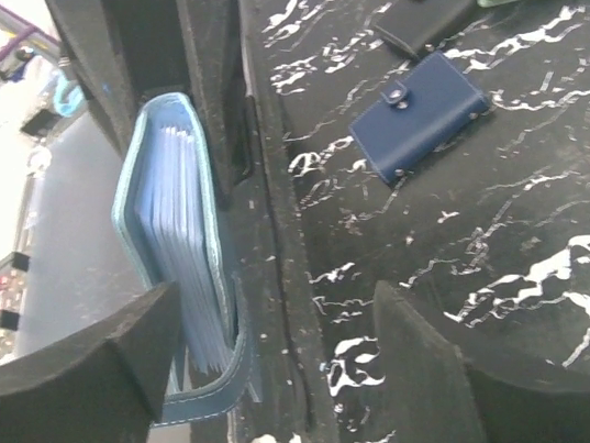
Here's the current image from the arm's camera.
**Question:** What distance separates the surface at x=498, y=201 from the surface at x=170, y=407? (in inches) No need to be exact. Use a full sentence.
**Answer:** The segment joining the surface at x=498, y=201 and the surface at x=170, y=407 has a length of 12 inches.

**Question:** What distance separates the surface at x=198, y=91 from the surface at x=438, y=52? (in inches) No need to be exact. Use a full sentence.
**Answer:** The segment joining the surface at x=198, y=91 and the surface at x=438, y=52 has a length of 12 inches.

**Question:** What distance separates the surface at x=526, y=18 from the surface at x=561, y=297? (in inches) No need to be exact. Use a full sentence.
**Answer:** The segment joining the surface at x=526, y=18 and the surface at x=561, y=297 has a length of 9 inches.

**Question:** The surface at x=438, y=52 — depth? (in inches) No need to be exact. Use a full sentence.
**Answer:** The estimated depth of the surface at x=438, y=52 from the camera is 16 inches.

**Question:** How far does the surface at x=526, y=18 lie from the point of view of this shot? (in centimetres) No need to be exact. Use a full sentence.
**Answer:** The surface at x=526, y=18 lies at roughly 40 centimetres from the camera.

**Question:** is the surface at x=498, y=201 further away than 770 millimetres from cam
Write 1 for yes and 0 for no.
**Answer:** 0

